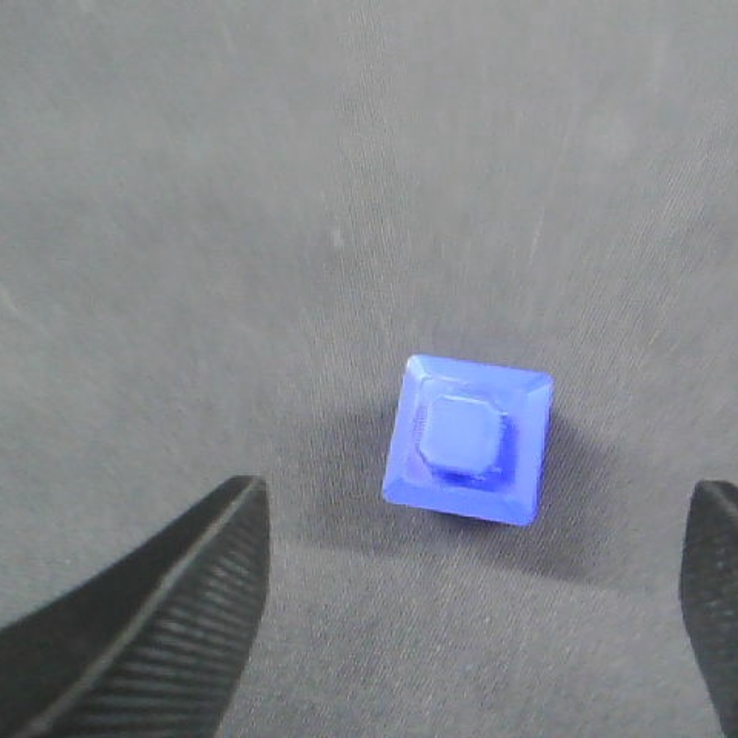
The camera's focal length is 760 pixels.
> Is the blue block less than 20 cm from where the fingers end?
yes
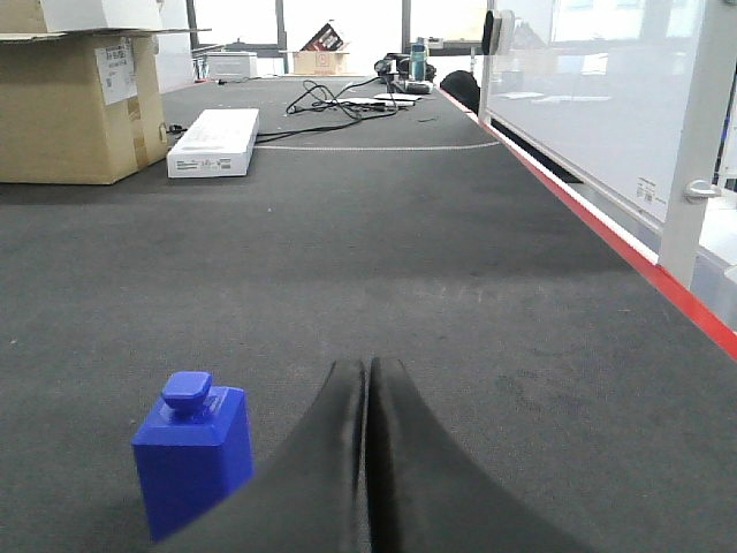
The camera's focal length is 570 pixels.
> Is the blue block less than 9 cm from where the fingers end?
no
